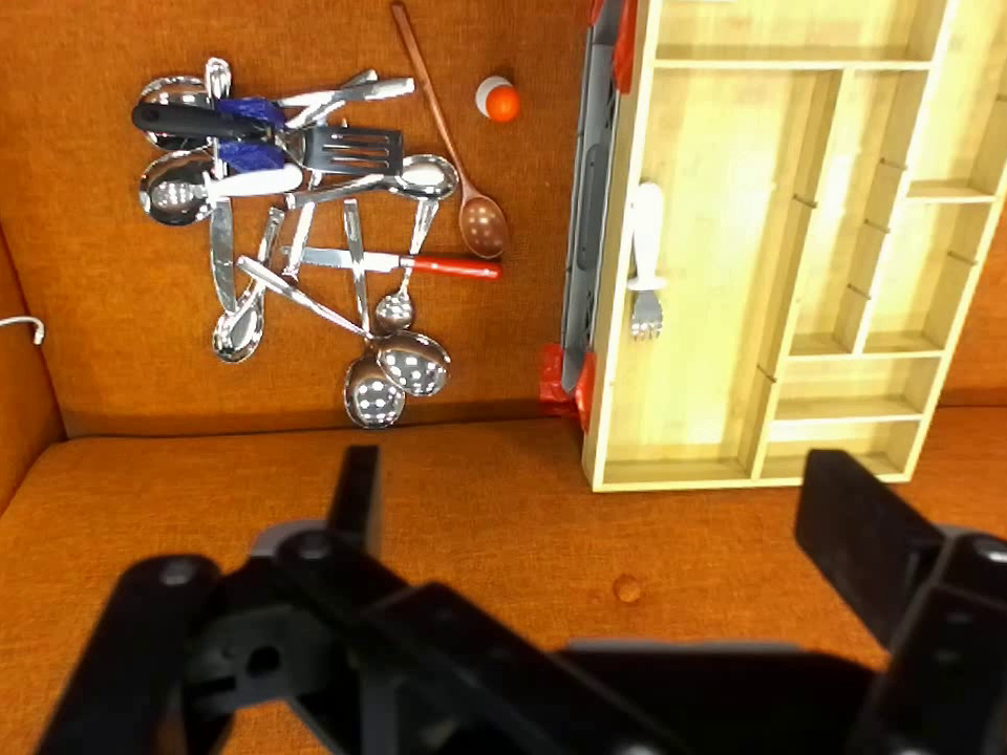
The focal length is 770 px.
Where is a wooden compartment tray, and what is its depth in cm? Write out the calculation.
Pixel: (822, 119)
Opposite edges: (606, 223), (983, 260)
Size in pixels = √((983 − 606)² + (260 − 223)²) = 379 px
True size ≈ 30.2 cm
Depth = focal length × true size ÷ size in pixels = 770 × 30.2 ÷ 379 = 61.4 cm
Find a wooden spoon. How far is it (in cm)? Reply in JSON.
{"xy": [481, 221], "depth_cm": 71.8}
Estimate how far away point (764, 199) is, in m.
0.610
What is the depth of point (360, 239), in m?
0.726
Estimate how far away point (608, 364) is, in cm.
63.5
